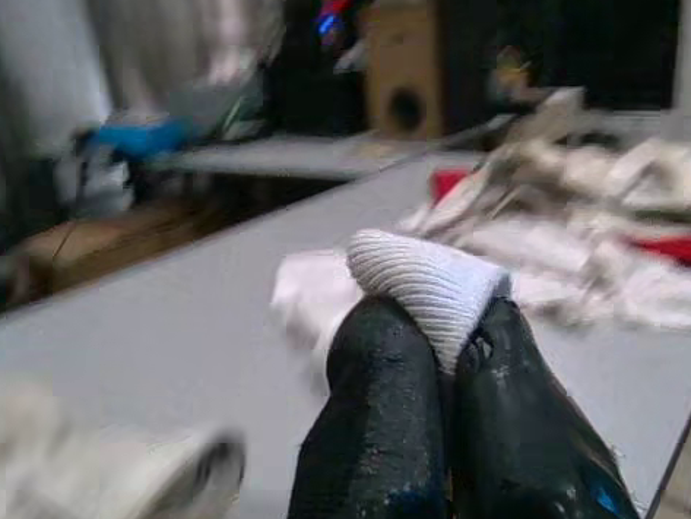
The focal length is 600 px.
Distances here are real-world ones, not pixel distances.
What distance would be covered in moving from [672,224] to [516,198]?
0.636ft

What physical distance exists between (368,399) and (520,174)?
0.751 metres

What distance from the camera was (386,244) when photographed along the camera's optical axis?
94 millimetres

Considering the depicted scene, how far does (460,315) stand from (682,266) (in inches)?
25.24

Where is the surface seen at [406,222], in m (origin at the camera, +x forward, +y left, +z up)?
(0.833, -0.087, 0.050)

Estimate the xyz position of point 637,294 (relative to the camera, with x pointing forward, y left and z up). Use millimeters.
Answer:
(565, -288, -35)

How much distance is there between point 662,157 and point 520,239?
269 millimetres

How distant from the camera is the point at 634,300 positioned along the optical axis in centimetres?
55.8

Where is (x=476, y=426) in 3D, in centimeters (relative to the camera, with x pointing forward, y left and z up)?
(6.3, -1.4, -1.8)

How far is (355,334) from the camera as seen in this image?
76 mm

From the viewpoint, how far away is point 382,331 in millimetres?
75

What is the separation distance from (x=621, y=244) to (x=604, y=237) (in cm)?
2.1

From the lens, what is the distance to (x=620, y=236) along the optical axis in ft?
2.269

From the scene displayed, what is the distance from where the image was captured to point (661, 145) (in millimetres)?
814

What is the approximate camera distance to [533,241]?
685mm

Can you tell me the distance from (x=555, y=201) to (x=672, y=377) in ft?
1.176

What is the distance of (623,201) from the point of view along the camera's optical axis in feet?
2.396

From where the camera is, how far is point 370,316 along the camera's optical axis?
0.079 m
